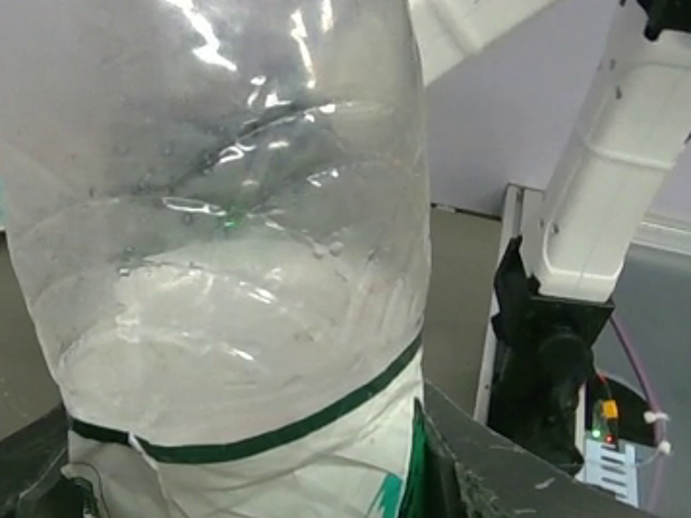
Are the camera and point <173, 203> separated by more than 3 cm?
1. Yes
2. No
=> 1.
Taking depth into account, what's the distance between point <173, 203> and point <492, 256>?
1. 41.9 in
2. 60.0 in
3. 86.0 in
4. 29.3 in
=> 4.
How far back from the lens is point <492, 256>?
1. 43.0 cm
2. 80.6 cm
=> 2.
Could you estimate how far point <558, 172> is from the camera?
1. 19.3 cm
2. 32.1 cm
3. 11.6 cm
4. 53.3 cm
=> 4.
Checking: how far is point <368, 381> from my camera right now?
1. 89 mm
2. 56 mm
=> 1.
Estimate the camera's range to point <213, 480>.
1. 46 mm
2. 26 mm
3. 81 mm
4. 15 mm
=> 3.
